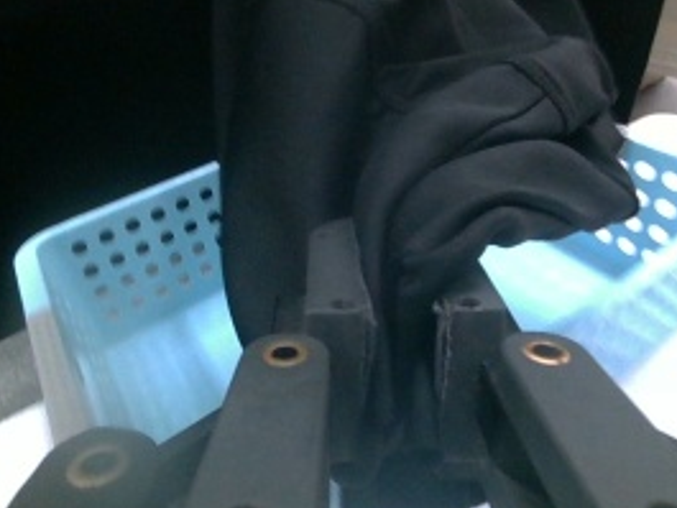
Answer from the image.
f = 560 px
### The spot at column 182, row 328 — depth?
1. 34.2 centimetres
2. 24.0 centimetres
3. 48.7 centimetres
1

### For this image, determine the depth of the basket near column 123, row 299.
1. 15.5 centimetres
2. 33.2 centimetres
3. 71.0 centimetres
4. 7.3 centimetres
2

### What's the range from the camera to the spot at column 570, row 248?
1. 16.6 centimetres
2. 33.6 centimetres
2

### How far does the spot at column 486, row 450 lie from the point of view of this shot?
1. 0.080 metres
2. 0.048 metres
1

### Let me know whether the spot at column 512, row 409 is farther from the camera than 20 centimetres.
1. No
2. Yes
1

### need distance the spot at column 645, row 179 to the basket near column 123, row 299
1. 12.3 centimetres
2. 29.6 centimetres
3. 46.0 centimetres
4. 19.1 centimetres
2

